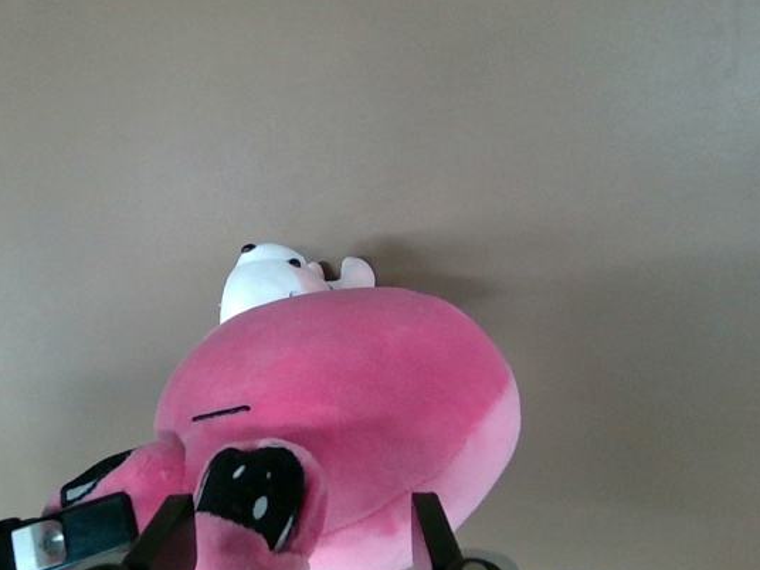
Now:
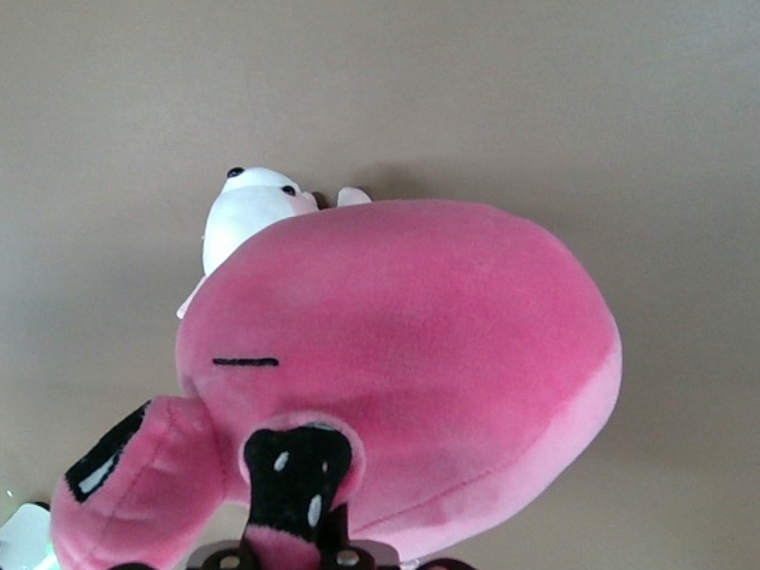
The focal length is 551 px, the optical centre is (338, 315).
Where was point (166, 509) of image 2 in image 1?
moved
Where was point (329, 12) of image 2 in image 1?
[330, 108]
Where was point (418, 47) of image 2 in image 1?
[408, 136]
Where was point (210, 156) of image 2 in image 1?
[228, 232]
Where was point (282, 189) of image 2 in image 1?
[289, 261]
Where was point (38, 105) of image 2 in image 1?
[78, 190]
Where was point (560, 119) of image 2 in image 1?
[535, 194]
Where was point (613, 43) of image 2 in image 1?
[575, 129]
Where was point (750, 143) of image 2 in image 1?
[702, 212]
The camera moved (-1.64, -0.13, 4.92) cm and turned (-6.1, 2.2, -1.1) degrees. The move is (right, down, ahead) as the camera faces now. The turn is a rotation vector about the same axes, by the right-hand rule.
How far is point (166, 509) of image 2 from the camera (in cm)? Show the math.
Same point in image 1: it moved, so can't triangulate
Depth by eye ≈ 16.4 cm
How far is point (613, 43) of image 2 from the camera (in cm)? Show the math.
Same point in image 1: (575, 129)
Lens distortion: small
With the camera's turn undone = (575, 129) rotated by (6.1, -2.2, 1.1) degrees = (564, 69)
Parallax in x = 564 − 613 = -49 px
Pixels from centre = 564 − 338 = 226 px
Depth = (focal length × move right − pixels from centre × move ahead) / parallax = (551 × (-1.64) − 226 × 4.92) / (-49) = (-903.64 − 1111.92) / (-49) = -2015.56 / (-49) = 41.1 cm
